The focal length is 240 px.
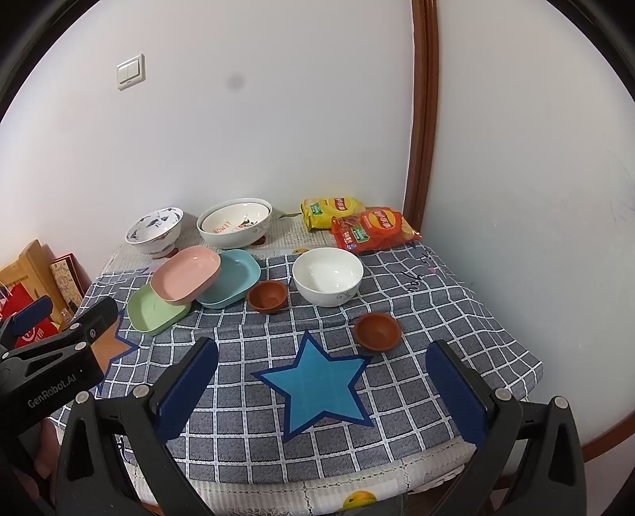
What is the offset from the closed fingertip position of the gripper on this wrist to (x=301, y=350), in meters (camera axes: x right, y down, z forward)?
(-0.033, 0.086, 0.233)

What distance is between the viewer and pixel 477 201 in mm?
493

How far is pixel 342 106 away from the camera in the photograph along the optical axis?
0.56 m

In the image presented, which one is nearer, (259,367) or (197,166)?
(259,367)

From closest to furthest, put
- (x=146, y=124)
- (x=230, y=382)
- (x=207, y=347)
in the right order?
(x=207, y=347) < (x=230, y=382) < (x=146, y=124)

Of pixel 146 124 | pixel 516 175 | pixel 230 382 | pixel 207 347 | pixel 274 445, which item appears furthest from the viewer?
pixel 146 124

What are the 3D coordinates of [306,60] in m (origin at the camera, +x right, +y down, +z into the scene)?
(-0.042, -0.541, 0.458)

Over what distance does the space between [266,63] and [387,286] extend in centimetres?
61.8

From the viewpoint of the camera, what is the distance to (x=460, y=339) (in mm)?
355

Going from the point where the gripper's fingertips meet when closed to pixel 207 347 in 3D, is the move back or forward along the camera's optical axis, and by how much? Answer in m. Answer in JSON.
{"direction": "back", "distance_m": 0.034}

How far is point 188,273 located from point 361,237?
1.223 feet

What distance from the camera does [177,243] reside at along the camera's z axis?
0.60 metres

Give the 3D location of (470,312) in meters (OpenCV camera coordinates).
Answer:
(0.282, 0.080, 0.402)

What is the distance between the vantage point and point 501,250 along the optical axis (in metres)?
0.45

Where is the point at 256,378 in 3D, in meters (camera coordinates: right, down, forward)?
(-0.094, 0.156, 0.320)

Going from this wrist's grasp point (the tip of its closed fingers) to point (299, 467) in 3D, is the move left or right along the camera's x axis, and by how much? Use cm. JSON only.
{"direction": "left", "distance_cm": 2.9}

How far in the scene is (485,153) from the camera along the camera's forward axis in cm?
42.2

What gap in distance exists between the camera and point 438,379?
9.1cm

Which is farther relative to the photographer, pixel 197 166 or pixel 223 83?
pixel 197 166

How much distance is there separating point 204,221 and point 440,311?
588 millimetres

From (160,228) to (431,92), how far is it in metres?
0.88

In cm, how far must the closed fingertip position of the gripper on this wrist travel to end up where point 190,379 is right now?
7.3

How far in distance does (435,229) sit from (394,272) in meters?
0.31

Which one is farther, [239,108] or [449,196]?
[449,196]

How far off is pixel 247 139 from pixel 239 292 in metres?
0.42

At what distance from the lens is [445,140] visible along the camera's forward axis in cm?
54.5

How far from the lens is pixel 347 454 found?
238mm
